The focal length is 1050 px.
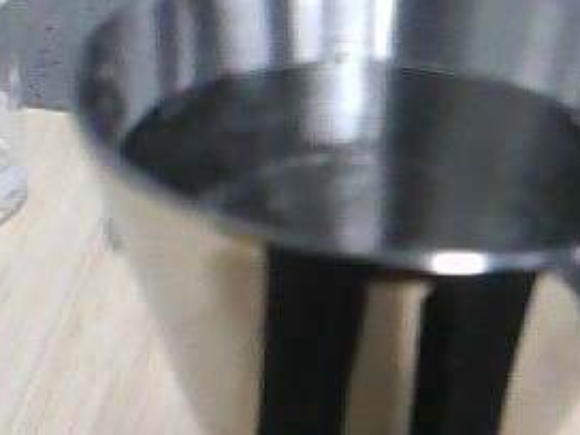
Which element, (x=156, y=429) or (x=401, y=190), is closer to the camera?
(x=401, y=190)

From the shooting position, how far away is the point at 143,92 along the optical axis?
94 millimetres

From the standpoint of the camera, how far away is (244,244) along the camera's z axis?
63mm

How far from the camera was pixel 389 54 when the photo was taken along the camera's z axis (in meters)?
0.105

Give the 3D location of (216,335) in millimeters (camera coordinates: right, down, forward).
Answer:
(-5, 8, 72)

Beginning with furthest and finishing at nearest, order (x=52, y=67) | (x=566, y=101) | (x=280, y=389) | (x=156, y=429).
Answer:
(x=52, y=67)
(x=156, y=429)
(x=566, y=101)
(x=280, y=389)

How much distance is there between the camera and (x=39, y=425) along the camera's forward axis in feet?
0.723

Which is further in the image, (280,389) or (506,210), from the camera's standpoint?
(506,210)

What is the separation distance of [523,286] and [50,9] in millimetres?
389

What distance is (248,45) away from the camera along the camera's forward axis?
0.332 feet

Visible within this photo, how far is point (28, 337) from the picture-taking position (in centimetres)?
24.2

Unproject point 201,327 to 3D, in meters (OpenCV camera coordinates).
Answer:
(-0.006, 0.008, 0.072)

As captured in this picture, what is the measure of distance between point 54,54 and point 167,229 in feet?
1.125

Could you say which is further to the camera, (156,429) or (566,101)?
(156,429)

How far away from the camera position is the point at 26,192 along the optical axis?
0.288 m

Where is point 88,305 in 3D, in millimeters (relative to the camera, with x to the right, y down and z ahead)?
(-48, 21, 252)

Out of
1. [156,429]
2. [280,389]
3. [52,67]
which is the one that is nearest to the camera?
[280,389]

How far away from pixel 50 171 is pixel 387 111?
207 mm

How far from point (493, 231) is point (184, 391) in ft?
0.115

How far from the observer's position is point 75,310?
25.1 cm

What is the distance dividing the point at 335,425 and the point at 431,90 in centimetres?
4.4

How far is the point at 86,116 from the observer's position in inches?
3.21

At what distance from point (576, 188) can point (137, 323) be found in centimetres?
16.5
